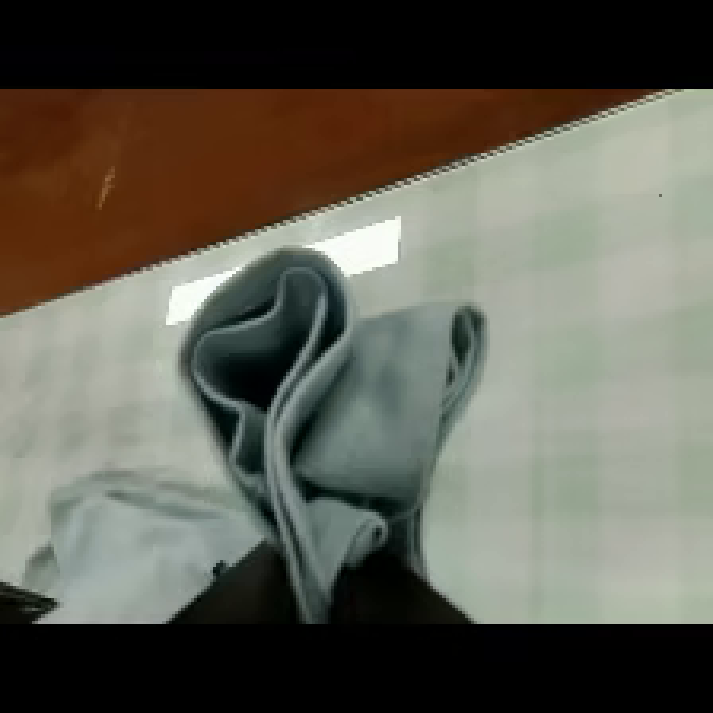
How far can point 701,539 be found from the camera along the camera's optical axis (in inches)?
13.86

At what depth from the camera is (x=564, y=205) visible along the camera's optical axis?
0.438 m

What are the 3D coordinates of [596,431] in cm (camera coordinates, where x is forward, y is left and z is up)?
(39.3, -15.5, -1.9)

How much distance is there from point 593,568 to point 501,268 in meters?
0.186

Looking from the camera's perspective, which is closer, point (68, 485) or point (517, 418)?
point (517, 418)

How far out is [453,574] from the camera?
0.421m

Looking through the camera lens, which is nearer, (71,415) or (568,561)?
(568,561)

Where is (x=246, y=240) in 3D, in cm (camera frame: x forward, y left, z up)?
(61.8, 5.3, 13.3)

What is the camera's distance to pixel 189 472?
56.8cm

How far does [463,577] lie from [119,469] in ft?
1.069

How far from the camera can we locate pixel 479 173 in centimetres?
48.1

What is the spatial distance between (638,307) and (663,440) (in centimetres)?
7.5

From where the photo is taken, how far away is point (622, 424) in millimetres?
386

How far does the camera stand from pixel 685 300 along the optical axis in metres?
0.382

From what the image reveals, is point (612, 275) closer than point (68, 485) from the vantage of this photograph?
Yes

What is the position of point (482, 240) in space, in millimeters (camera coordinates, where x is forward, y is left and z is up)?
(468, -111, 100)

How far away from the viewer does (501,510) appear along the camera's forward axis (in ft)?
1.356

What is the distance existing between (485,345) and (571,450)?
0.085m

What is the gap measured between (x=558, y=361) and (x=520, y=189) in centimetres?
12.0

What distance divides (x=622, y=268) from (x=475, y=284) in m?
0.088

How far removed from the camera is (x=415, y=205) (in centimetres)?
51.3
